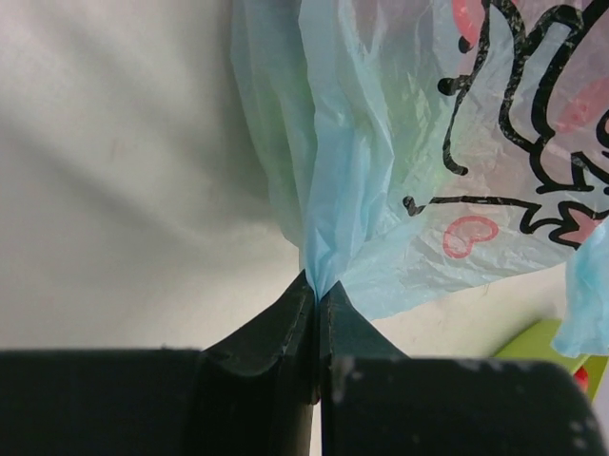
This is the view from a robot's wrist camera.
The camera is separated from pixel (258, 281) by 21.1 centimeters.
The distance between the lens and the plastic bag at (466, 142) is 13.6 centimeters.
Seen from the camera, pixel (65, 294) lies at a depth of 15.7 centimeters.
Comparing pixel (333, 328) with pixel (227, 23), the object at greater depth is pixel (227, 23).
